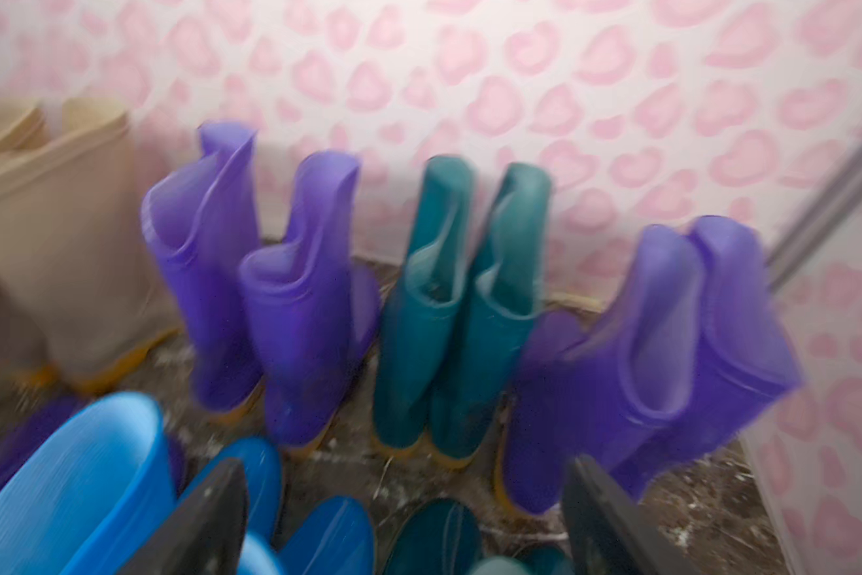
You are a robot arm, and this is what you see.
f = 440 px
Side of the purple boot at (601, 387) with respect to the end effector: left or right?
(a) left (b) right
b
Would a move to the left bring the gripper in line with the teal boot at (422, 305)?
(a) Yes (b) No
b
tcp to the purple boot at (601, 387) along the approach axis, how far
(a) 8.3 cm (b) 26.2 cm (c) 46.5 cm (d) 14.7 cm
d
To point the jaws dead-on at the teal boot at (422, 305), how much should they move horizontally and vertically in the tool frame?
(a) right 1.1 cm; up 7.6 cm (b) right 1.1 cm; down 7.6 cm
b
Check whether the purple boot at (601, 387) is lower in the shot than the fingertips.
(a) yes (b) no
b
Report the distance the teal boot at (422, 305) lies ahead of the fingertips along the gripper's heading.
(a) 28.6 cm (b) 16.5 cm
b
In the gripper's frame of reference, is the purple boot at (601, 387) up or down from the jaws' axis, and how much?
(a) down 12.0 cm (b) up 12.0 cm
a
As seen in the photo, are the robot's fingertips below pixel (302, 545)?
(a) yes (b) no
b
